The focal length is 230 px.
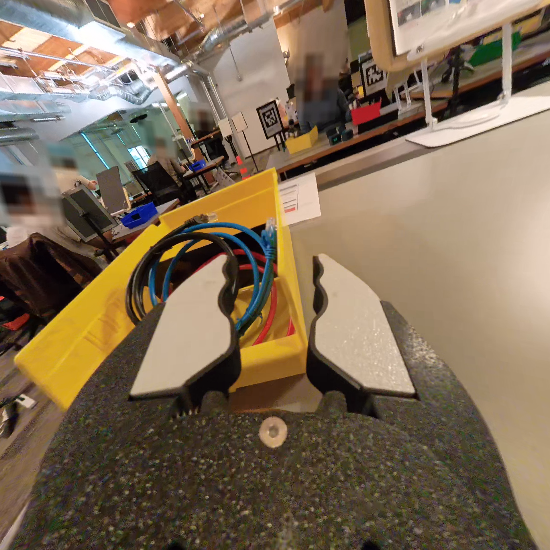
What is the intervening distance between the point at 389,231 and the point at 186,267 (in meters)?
0.271

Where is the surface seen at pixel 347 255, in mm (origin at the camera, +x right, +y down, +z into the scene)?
(93, -24, 293)

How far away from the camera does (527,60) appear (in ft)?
4.191

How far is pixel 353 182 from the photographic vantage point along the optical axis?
1.572 ft

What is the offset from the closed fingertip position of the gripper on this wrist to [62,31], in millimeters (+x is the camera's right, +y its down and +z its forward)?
(-2528, -2880, 2596)

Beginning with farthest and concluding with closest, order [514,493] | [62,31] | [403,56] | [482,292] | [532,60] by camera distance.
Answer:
[62,31] → [532,60] → [403,56] → [482,292] → [514,493]

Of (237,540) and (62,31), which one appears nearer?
(237,540)

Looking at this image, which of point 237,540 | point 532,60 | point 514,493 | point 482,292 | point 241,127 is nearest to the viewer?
point 237,540

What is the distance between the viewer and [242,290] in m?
0.302

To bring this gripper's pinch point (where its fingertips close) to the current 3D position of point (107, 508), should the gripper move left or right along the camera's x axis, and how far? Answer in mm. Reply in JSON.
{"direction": "left", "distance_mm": 28}

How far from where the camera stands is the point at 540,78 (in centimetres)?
136.6

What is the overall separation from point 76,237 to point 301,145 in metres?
1.786

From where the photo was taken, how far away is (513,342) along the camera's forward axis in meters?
0.155

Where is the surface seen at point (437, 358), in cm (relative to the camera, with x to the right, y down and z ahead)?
(4.9, 2.5, 6.9)

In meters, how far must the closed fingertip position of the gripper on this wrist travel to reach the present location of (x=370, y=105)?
2.074

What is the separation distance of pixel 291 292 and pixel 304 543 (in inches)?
4.50

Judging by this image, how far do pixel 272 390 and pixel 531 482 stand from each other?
0.479 ft

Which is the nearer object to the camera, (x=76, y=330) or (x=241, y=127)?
(x=76, y=330)

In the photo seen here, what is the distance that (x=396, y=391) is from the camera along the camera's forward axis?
0.061 meters

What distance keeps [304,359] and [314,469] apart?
12.2cm

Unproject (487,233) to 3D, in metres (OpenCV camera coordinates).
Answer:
(0.218, -0.042, 0.237)

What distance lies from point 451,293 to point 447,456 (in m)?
0.191

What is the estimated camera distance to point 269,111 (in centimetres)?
251.4

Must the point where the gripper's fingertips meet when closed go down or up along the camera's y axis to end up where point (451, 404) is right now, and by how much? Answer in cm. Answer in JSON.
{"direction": "down", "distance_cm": 4.3}

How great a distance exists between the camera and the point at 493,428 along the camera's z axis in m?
0.126

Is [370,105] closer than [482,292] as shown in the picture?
No

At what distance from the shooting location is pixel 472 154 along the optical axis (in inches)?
15.07
